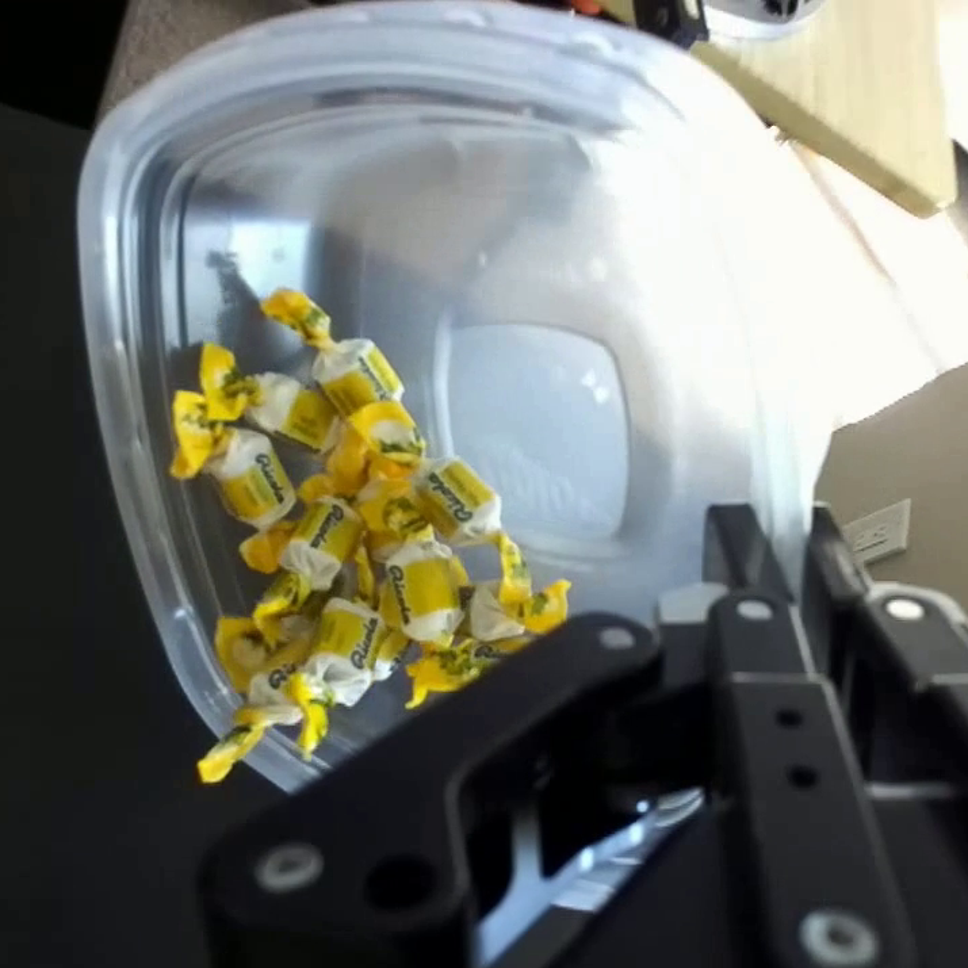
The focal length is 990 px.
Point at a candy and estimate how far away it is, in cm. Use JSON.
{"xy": [458, 498], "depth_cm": 20.6}
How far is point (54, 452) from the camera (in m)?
0.371
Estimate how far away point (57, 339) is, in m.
0.387
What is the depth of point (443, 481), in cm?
20.6
